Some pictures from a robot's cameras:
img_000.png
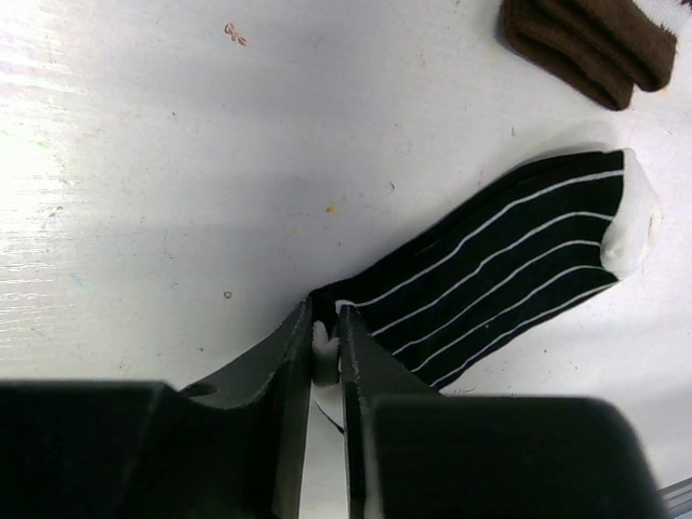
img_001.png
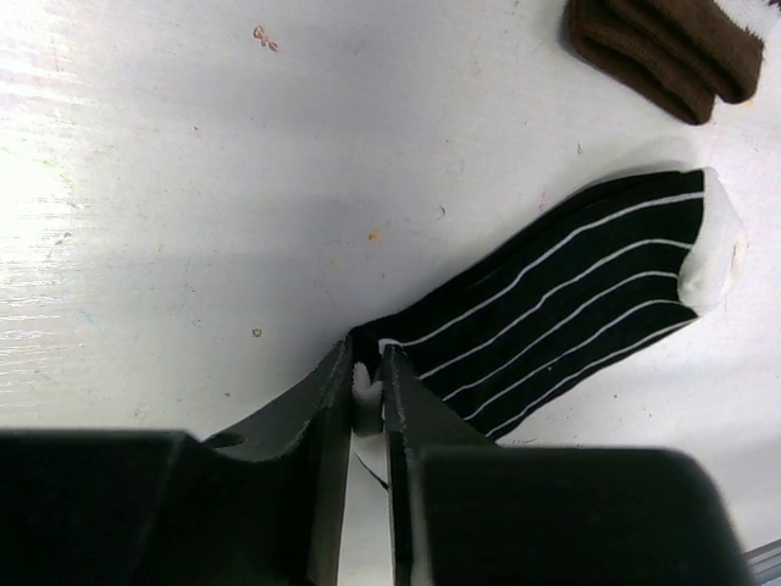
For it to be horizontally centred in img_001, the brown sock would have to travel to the left.
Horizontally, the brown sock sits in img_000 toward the right.
